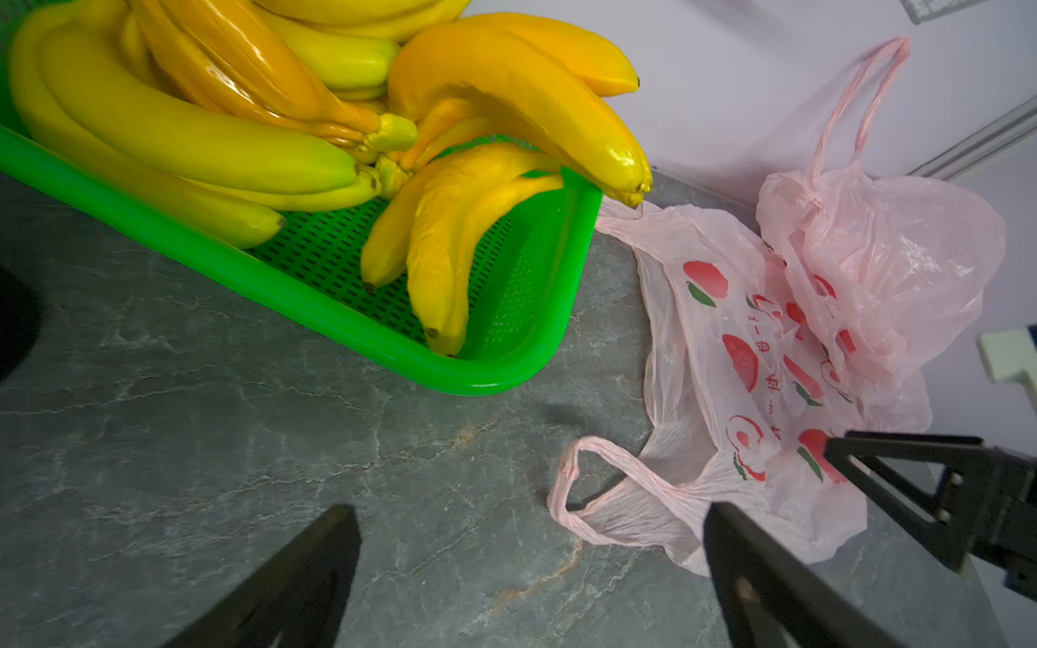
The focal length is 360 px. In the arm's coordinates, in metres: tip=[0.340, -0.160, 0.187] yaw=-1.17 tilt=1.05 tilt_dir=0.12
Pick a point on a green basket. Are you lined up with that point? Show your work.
Green basket: pixel (509, 277)
Where the gripper would land if it went straight down: (407, 535)
Gap right in the picture ≈ 0.056 m
Gap up in the picture ≈ 0.186 m
Picture right, in the arm's axes = (cos(yaw), sin(yaw)) = (cos(-1.17), sin(-1.17)) = (0.390, -0.921)
Picture up, in the arm's axes = (-sin(yaw), cos(yaw)) = (0.921, 0.390)
Move = gap right × picture right + gap up × picture up = 0.056 × (0.390, -0.921) + 0.186 × (0.921, 0.390) = (0.193, 0.021) m
New position = tip + move = (0.340, -0.160) + (0.193, 0.021) = (0.533, -0.139) m
Length of the move = √(0.193² + 0.021²) = 0.194 m
Lined up (within 0.02 m)? 0.194 ≥ 0.02, so no
